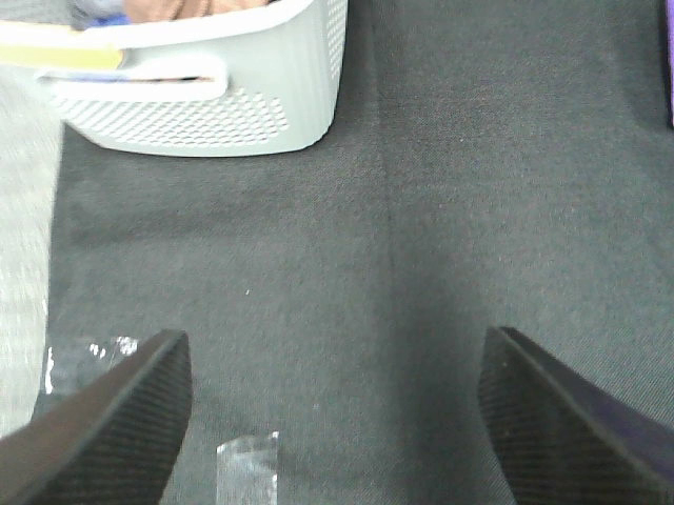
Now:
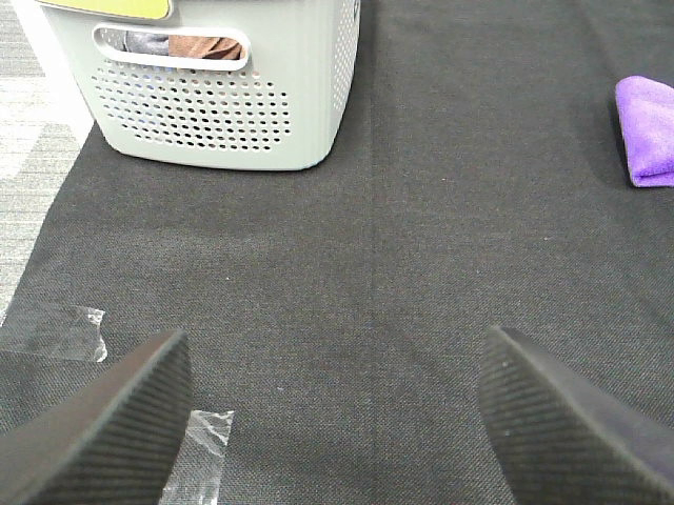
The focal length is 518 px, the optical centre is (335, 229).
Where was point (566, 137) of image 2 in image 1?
[601, 62]
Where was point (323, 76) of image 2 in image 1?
[316, 72]
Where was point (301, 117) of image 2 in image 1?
[297, 112]
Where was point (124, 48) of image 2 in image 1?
[81, 80]
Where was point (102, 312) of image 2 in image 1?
[135, 341]
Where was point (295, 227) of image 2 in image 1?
[307, 222]
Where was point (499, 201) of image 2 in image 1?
[523, 163]
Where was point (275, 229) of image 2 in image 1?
[286, 227]
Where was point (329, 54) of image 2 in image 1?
[319, 50]
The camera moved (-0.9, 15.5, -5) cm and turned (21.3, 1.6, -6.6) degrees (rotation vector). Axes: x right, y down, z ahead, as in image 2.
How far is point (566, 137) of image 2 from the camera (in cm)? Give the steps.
Same point in image 1: (601, 62)
Lens distortion: small
Corrected for the turn = (601, 62) rotated by (-21.3, -1.6, 6.6) degrees = (579, 289)
Parallax in y = 289 - 137 = 152 px
Pixels from centre = 289 - 229 = 60 px
Depth = (focal length * move down - pixels from centre * move ahead) / parallax = (518 * 15.5 - 60 * (-5)) / 152 = (8029 - (-300)) / 152 = 8329 / 152 = 54.8 cm
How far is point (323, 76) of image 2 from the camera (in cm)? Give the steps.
Same point in image 1: (316, 72)
Lens distortion: small
Corrected for the turn = (316, 72) rotated by (-21.3, -1.6, 6.6) degrees = (309, 267)
Parallax in y = 267 - 76 = 191 px
Pixels from centre = 267 - 229 = 38 px
Depth = (focal length * move down - pixels from centre * move ahead) / parallax = (518 * 15.5 - 38 * (-5)) / 191 = (8029 - (-190)) / 191 = 8219 / 191 = 43.0 cm
